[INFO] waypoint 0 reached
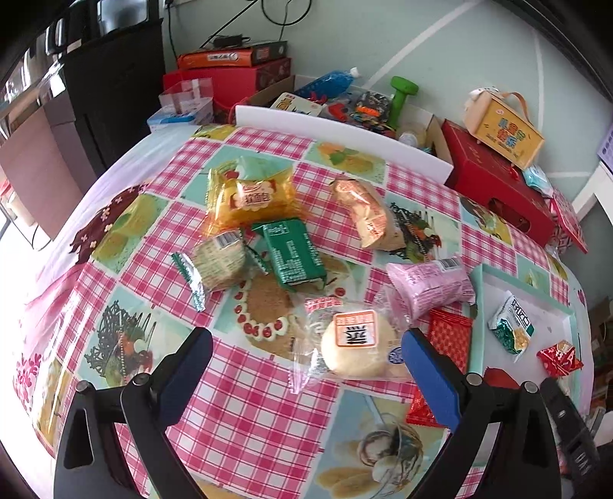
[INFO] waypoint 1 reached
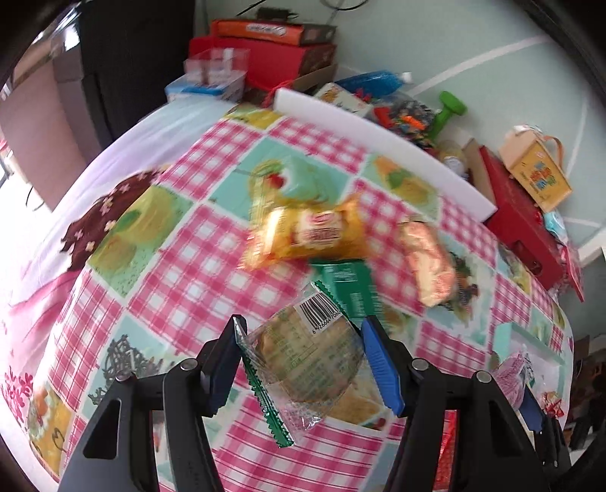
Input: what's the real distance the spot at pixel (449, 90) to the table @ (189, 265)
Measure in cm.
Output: 64.6
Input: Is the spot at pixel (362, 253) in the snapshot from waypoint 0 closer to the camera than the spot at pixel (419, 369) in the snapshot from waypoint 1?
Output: no
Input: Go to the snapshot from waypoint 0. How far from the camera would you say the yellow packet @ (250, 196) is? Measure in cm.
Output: 21.5
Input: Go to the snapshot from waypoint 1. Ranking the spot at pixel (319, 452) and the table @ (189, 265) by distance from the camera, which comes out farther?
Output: table @ (189, 265)
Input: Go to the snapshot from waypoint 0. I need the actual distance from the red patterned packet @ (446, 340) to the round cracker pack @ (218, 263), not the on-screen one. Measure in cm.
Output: 22.7
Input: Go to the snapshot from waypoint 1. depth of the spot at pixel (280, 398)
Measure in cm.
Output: 8.6
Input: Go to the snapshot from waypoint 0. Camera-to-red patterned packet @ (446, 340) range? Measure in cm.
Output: 19.1
